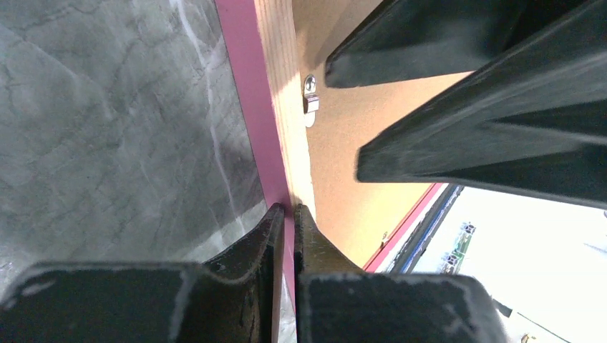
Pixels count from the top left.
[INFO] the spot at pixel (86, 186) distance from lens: 9.2 cm
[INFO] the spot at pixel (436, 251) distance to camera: 64.8 cm
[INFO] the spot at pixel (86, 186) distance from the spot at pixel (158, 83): 3.8 cm
